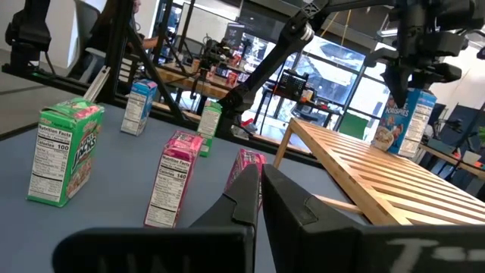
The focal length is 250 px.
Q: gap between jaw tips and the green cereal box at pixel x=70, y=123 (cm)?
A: about 25.7 cm
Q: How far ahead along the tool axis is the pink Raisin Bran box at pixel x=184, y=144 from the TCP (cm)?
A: about 19.0 cm
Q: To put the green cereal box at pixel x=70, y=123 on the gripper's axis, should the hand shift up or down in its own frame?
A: down
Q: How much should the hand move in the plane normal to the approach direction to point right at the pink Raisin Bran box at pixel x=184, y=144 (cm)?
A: left: 8.0 cm, down: 6.0 cm
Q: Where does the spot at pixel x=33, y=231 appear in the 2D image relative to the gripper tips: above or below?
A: below
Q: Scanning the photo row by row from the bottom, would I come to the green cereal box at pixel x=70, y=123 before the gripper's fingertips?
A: no
